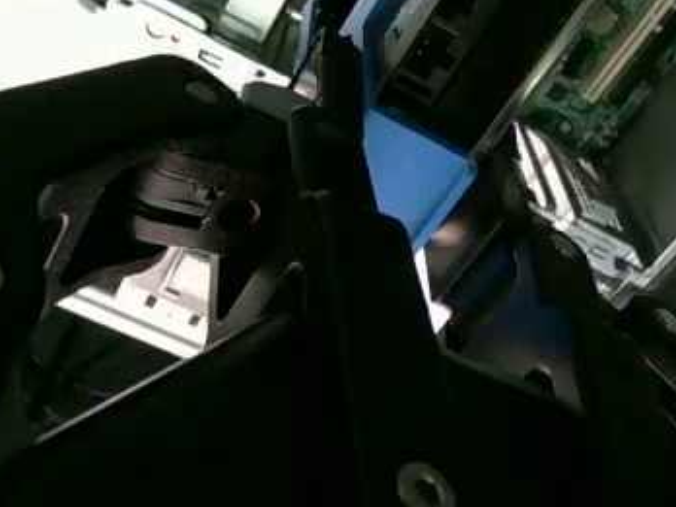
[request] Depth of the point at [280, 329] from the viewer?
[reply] 3.4 inches.
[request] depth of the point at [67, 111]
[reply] Roughly 3.6 inches.
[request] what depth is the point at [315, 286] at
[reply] It's 3.5 inches away.
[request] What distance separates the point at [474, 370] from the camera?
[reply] Maybe 3.5 inches.
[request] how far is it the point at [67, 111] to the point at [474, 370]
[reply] Around 2.2 inches.
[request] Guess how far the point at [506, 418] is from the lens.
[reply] It's 3.3 inches away.
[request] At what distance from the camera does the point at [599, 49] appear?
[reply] The point at [599, 49] sits about 18.9 inches away.
